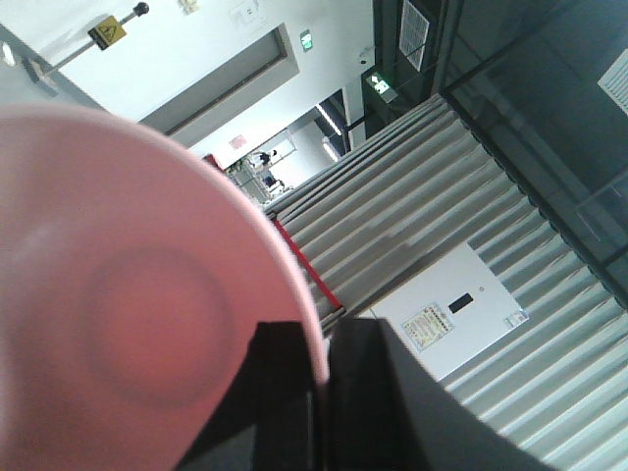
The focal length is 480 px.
far object the point at (511, 396) vs the point at (39, 218): The point at (511, 396)
closest to lens, the point at (448, 287) or the point at (146, 208): The point at (146, 208)
depth reading for the point at (126, 408): 0.16m
camera range to the point at (451, 268): 2.95m
depth at the point at (492, 355): 2.84m
distance from the point at (126, 408) to the point at (448, 287): 2.90m
